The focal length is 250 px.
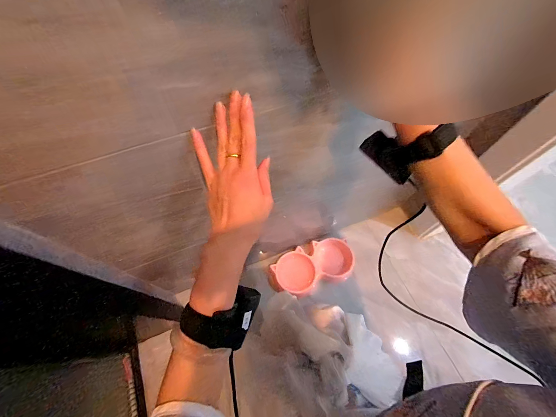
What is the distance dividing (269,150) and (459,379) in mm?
822

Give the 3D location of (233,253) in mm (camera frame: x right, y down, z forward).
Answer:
(-48, 48, 271)

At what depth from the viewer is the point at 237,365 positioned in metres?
0.476

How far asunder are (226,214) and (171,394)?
17.6 cm

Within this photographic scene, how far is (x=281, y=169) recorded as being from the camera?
1.412 ft

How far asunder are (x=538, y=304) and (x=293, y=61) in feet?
0.972

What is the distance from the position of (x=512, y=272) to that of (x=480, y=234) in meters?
0.058

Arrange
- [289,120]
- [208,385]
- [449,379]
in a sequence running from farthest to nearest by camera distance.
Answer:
[449,379] → [289,120] → [208,385]

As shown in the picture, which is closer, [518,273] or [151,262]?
[518,273]

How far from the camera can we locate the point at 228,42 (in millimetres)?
221

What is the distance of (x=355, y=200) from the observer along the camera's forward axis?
2.855 ft

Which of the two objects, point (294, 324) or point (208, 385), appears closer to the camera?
point (208, 385)

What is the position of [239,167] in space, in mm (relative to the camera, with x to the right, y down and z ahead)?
(-41, -44, 269)

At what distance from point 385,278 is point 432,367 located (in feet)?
0.857

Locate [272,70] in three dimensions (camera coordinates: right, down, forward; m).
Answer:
(-0.006, -0.142, 0.261)

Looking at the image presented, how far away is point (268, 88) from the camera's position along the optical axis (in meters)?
0.276

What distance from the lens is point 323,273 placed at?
2.609ft

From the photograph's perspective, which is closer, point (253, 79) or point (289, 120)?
point (253, 79)

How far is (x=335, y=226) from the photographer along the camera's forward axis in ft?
2.932

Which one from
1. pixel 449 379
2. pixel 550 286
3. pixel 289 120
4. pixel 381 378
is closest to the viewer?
pixel 550 286

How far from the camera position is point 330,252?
0.827 metres

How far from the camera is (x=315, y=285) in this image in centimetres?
77.6

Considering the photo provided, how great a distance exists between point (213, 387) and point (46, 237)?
0.297 metres
